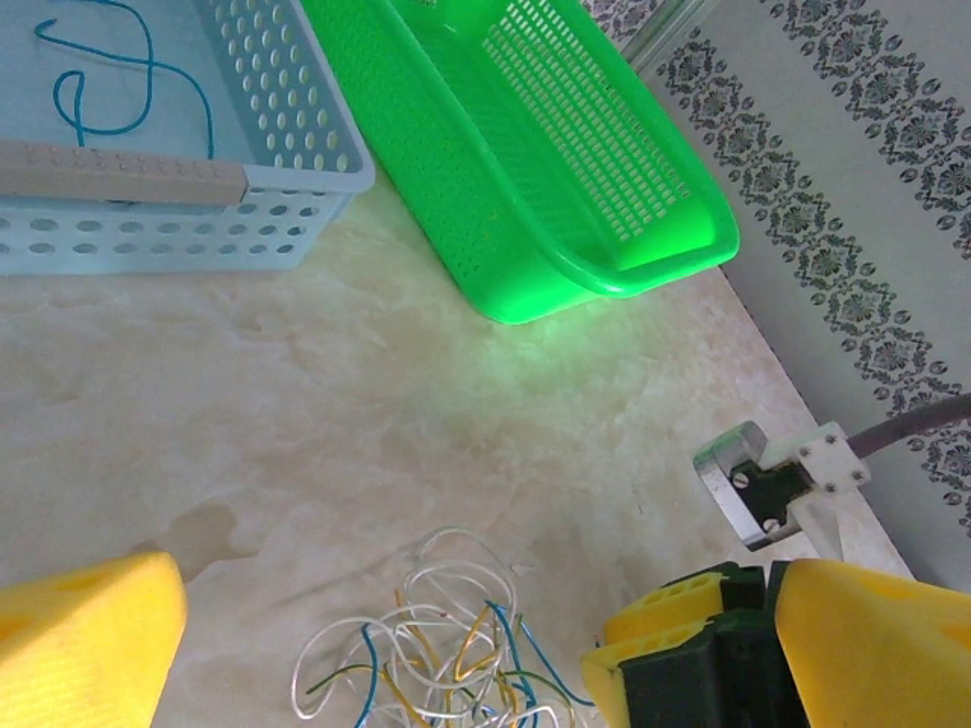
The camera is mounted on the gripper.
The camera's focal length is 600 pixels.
Input: Teleop check: in the wrist view, should I jog up or down to line up with the light blue basket at x=140, y=203, and how far? Use a full sentence.
Output: To bring the jaws onto the light blue basket at x=140, y=203 vertically in the wrist view, the gripper should travel 2.9 centimetres up.
Input: Tell me the along-axis distance from the gripper's tips to the light blue basket at x=140, y=203. Use a full sentence.
Output: Counting only the direction the gripper points, the light blue basket at x=140, y=203 is ahead of the jaw tips by 16.4 centimetres.
Input: How much left-right adjustment before the fingers are lined up with the light blue basket at x=140, y=203? Use a full sentence.
Output: With respect to the gripper tips, the lateral displacement of the light blue basket at x=140, y=203 is 13.2 centimetres to the left.
